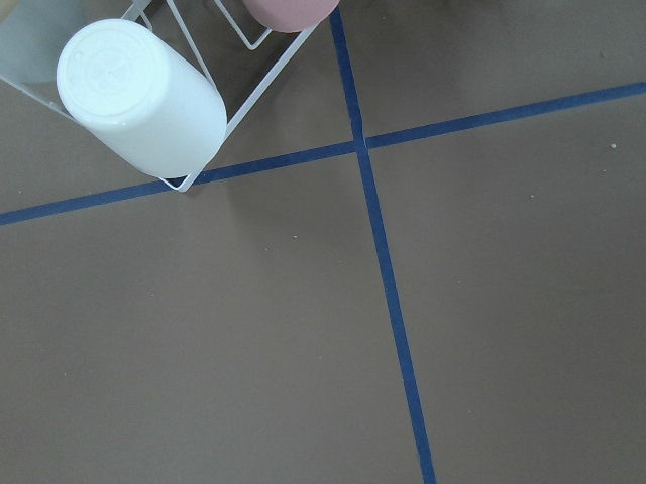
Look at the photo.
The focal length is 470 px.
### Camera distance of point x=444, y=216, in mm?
380

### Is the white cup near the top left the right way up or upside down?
The white cup is upside down.

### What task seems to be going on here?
Cups seem to be getting put on or taken off a rack.

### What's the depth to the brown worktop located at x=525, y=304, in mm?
373

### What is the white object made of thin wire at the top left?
Rack

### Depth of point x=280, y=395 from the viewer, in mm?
379

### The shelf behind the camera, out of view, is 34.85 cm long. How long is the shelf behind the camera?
34.85 cm

